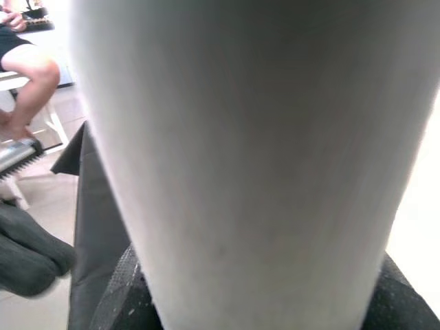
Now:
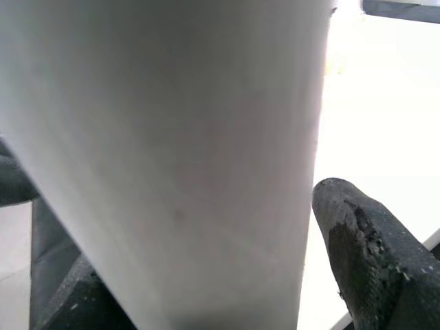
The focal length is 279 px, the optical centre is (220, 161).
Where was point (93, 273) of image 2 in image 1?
on the gripper
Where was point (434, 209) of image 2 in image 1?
out of view
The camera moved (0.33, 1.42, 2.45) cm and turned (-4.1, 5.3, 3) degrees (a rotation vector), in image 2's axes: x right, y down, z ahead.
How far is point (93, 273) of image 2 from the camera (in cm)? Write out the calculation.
Match in image 1: it moves with the camera, so can't triangulate
Depth by eye ~ 6.2 cm
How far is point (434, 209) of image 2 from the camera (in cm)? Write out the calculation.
Match in image 1: out of view, so can't triangulate
Depth by eye ~ 22.1 cm
